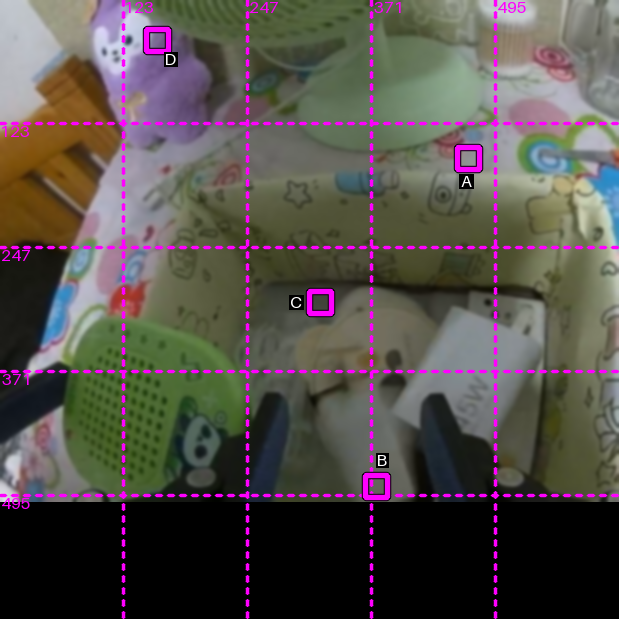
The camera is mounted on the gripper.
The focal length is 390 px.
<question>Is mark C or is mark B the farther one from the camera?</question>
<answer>Mark C is farther.</answer>
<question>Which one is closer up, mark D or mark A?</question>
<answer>That's mark A.</answer>
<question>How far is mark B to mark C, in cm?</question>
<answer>Best guess: 12.0 cm.</answer>
